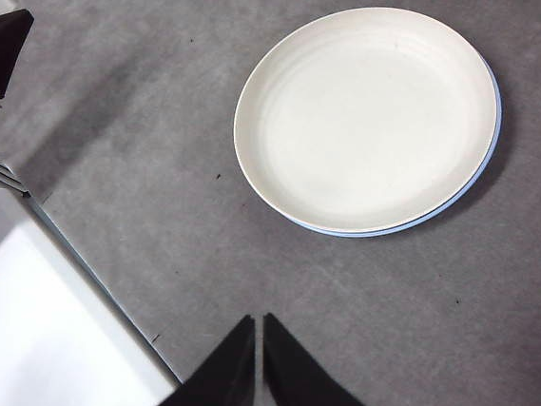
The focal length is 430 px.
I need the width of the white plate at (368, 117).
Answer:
The breadth of the white plate at (368, 117) is about 20.0 centimeters.
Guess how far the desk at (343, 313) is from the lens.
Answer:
The depth of the desk at (343, 313) is 32.7 centimeters.
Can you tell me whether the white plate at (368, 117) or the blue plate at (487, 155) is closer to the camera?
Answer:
Looking at the white plate at (368, 117) and the blue plate at (487, 155), the camera sits closer to the blue plate.
